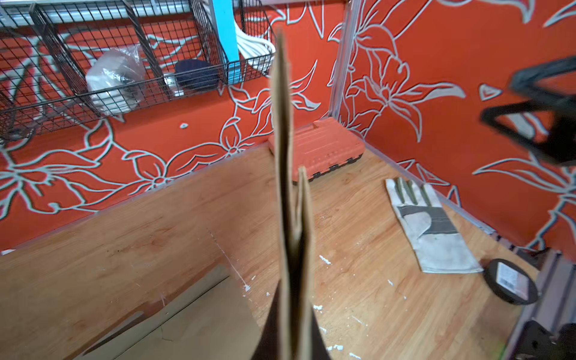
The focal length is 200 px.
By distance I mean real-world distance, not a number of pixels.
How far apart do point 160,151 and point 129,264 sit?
0.889ft

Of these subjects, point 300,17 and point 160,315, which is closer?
point 160,315

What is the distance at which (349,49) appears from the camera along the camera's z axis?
67.4cm

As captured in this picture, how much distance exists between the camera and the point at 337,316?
0.374m

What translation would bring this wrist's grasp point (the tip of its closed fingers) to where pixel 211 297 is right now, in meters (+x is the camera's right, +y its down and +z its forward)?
(-0.143, 0.157, 0.267)

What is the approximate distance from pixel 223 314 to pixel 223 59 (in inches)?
17.22

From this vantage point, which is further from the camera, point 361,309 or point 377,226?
point 377,226

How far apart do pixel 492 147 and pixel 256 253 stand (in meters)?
0.590

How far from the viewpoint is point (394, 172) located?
0.541m

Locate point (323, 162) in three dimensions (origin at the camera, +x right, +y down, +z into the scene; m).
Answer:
(0.091, -0.030, 0.568)

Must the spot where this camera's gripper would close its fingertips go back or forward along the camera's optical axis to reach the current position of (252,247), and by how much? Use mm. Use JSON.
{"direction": "forward", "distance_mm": 293}

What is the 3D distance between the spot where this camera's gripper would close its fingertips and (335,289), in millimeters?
358

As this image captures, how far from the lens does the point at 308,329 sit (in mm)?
66

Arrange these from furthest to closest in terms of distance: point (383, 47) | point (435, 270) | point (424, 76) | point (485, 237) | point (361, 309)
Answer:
point (383, 47) → point (424, 76) → point (485, 237) → point (435, 270) → point (361, 309)

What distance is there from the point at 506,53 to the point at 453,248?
0.386 metres

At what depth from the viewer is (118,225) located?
21.32 inches

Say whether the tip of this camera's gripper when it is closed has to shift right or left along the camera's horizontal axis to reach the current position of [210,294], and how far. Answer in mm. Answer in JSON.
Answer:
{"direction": "left", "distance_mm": 147}

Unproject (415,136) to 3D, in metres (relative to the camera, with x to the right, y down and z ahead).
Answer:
(0.386, -0.110, 0.630)

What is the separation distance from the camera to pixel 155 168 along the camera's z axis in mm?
555

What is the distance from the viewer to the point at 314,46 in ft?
2.040

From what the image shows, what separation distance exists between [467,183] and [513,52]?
0.301m

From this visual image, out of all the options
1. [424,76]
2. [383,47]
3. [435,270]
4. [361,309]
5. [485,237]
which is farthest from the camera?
[383,47]

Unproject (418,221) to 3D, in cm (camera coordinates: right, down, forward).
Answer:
(29.9, 10.5, 47.8)

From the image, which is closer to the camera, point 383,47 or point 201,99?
point 201,99

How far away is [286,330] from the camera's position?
69mm

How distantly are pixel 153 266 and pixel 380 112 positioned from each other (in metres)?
0.775

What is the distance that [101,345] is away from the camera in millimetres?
384
